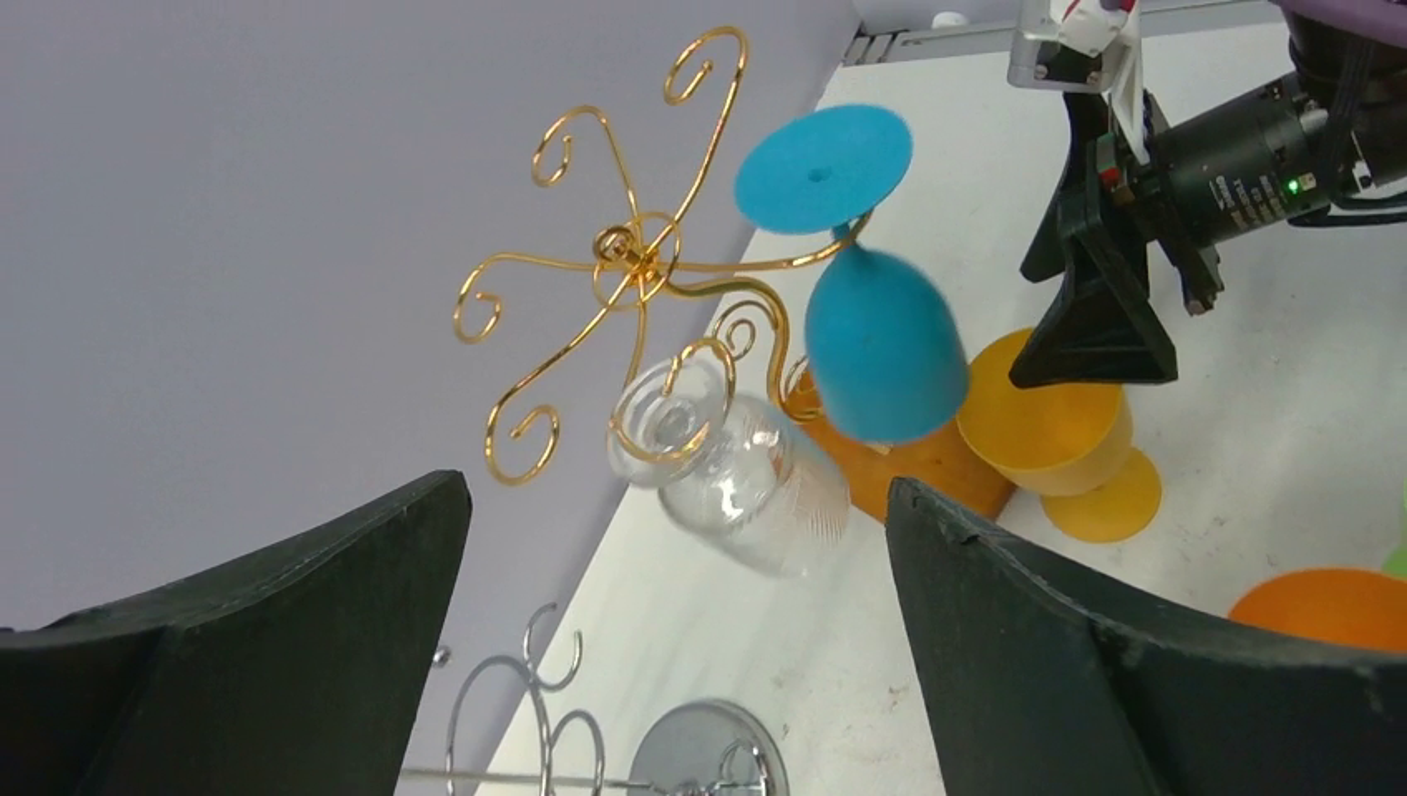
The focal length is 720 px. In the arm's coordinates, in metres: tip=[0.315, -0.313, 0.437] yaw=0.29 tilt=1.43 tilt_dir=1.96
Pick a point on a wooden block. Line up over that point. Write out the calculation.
Wooden block: pixel (934, 460)
Where the gripper would land: (1080, 708)
Offset right in the picture ≈ -0.058 m
Offset up in the picture ≈ 0.179 m
Picture right, in the arm's axes = (cos(yaw), sin(yaw)) = (cos(0.29), sin(0.29)) = (0.958, 0.286)
Picture up, in the arm's axes = (-sin(yaw), cos(yaw)) = (-0.286, 0.958)
Move = offset right × picture right + offset up × picture up = -0.058 × (0.958, 0.286) + 0.179 × (-0.286, 0.958) = (-0.107, 0.155) m
Goal = tip + move = (0.315, -0.313) + (-0.107, 0.155) = (0.208, -0.158) m
Distance to move = √((-0.107)² + 0.155²) = 0.188 m
Lined up to begin with (within 0.02 m)? 0.188 ≥ 0.02, so no
